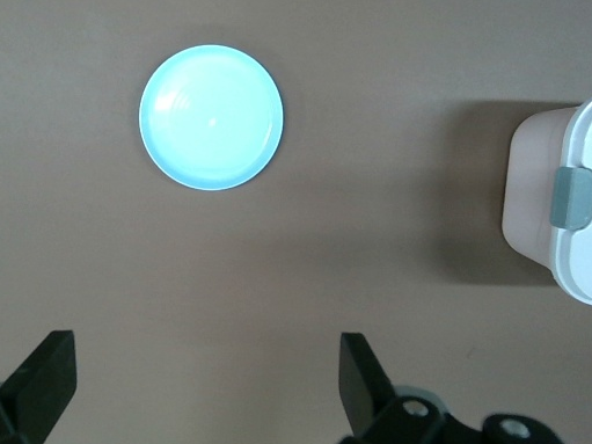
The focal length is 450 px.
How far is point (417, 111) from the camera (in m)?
0.605
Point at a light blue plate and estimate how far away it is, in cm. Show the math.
Position in the image: (211, 116)
Edges: (211, 45), (211, 190)
Size in the image = 190 - 45 = 145 px
Actual size ≈ 18.6 cm
Distance from the camera = focal length * actual size / size in the image = 450 * 18.6 / 145 = 57.7 cm
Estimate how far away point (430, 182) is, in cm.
61.7
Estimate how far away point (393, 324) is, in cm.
64.2
